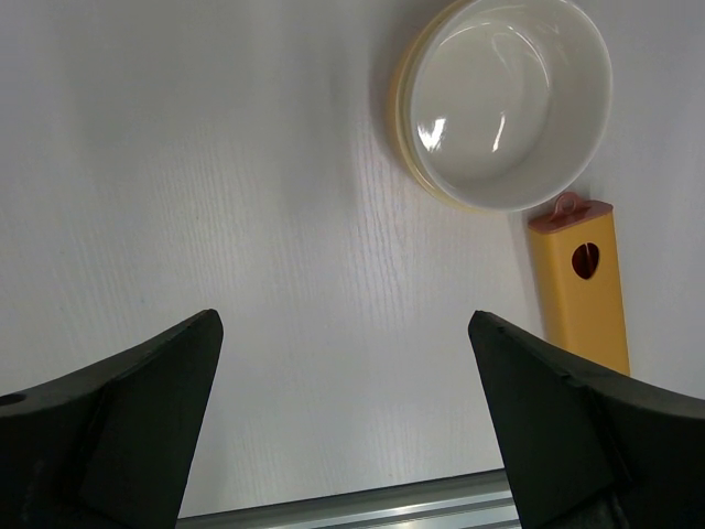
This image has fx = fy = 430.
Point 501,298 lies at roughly 12.6 inches from the camera.
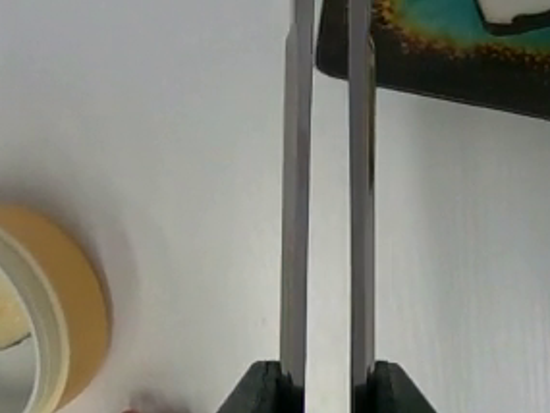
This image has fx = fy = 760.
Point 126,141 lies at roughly 14.7 inches from the camera.
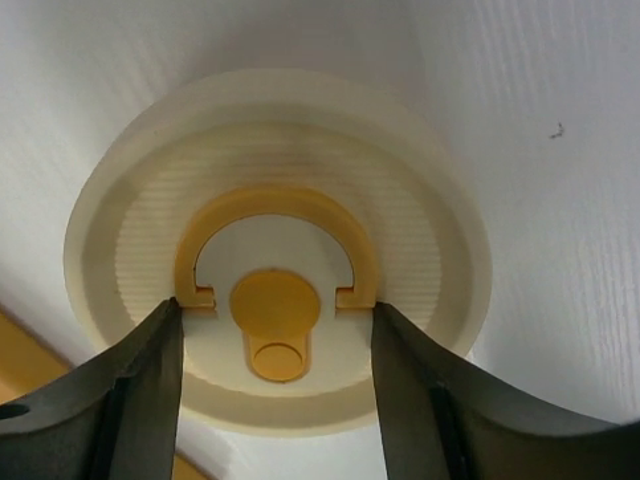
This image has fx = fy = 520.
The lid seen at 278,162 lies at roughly 4.9 inches from the camera.
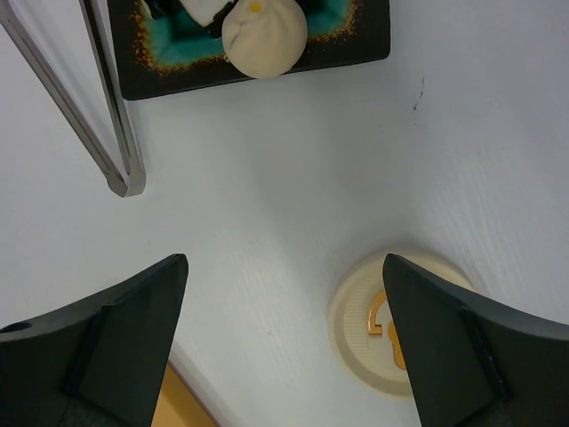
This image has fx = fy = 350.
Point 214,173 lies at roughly 11.5 inches from the camera.
